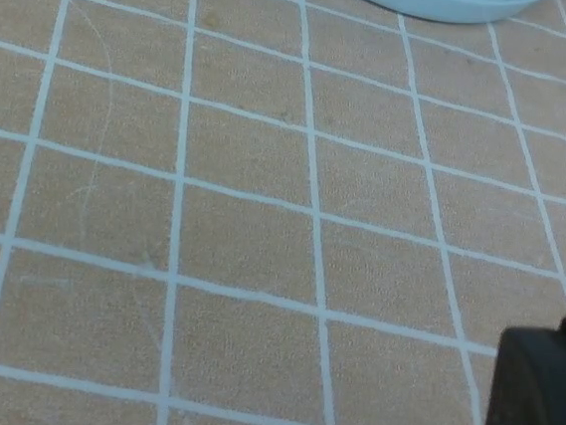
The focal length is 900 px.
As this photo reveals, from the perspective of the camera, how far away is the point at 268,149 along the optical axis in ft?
1.03

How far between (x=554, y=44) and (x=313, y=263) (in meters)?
0.22

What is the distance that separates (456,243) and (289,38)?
0.352ft

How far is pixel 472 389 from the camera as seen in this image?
28.2 cm

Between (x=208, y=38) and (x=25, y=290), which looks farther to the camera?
(x=208, y=38)

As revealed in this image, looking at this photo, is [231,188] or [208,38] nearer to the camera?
[231,188]

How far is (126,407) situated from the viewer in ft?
0.75

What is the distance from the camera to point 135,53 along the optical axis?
31.7 cm

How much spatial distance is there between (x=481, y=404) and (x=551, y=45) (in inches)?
8.92

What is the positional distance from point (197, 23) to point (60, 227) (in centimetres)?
12.2

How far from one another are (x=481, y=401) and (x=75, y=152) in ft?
0.48

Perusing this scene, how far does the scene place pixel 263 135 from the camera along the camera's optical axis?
317 millimetres

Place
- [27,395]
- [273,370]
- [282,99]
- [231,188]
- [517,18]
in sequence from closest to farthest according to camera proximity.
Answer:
[27,395] → [273,370] → [231,188] → [282,99] → [517,18]

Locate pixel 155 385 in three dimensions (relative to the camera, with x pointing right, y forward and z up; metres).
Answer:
(-0.033, 0.236, -0.045)

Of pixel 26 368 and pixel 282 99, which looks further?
pixel 282 99

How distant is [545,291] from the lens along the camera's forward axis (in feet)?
1.07

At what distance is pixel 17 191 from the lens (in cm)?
25.7

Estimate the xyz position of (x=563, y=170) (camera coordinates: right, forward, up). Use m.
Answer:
(0.115, 0.381, 0.018)

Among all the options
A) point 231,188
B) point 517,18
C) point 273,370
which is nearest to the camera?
point 273,370

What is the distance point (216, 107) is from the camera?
1.037 ft

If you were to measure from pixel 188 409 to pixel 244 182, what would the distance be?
0.09 metres

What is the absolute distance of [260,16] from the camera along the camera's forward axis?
1.195ft

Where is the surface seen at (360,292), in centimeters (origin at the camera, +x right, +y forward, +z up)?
(2.4, 28.9, -2.5)
